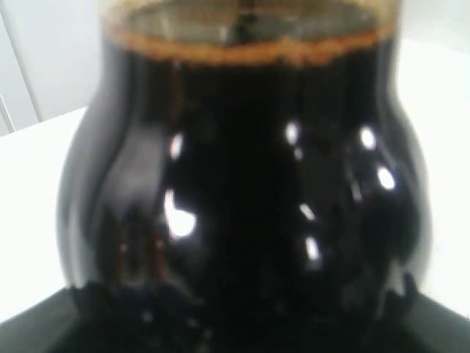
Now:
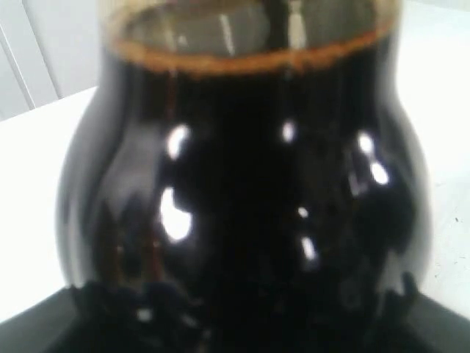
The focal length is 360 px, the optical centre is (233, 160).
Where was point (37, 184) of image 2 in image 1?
[16, 213]
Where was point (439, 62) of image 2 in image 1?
[410, 95]
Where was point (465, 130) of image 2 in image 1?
[433, 165]
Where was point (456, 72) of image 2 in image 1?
[425, 106]
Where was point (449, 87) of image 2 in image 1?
[418, 121]
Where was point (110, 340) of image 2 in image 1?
on the gripper
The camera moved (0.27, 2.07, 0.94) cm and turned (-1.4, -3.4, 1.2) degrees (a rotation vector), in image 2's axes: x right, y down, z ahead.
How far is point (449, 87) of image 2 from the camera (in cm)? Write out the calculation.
In image 1: (418, 121)
Lens distortion: small
Without the rotation = (418, 121) rotated by (1.4, 3.4, -1.2) degrees = (446, 106)
Disparity in y = 106 − 87 = 19 px
Pixels from centre = 106 − 160 = -54 px
Depth = (focal length × move down − pixels from centre × move ahead) / disparity = (360 × 2.07 − (-54) × 0.94) / 19 = (745.2 − (-50.76)) / 19 = 795.96 / 19 = 41.9 cm
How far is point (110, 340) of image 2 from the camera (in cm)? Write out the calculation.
In image 1: it moves with the camera, so can't triangulate
Estimated depth ≈ 6.2 cm
